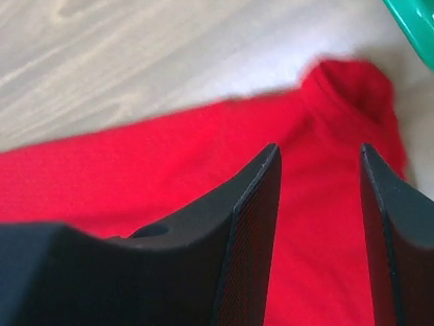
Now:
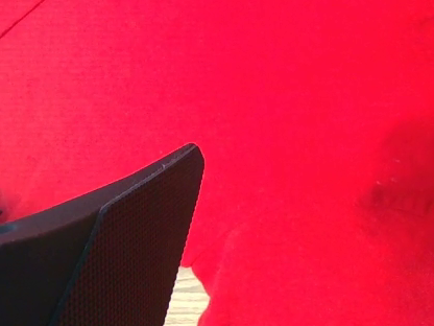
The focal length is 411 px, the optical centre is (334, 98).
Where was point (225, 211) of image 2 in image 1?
out of view
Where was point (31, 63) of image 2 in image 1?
out of view
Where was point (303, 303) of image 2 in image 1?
out of view
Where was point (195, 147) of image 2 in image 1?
on the gripper
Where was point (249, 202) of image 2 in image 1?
out of view
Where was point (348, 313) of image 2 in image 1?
out of view
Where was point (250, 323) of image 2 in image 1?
out of view
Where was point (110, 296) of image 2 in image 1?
on the gripper
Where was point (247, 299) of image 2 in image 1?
out of view
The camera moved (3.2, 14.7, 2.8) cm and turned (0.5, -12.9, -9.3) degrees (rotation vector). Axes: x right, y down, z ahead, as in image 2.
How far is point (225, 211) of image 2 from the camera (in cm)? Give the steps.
In image 1: out of view, so can't triangulate
Estimated depth ≈ 26.6 cm
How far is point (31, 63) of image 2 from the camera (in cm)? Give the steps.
In image 1: out of view, so can't triangulate
Estimated depth ≈ 38.2 cm
